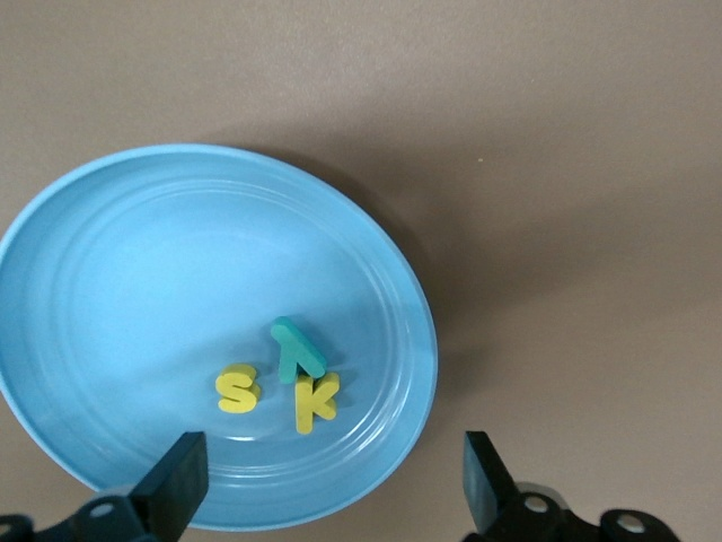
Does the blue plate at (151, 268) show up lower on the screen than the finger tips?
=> No
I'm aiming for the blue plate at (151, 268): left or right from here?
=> Left
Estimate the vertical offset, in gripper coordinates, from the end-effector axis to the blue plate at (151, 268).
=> Up by 63 millimeters
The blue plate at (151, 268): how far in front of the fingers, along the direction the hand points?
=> 39 millimeters
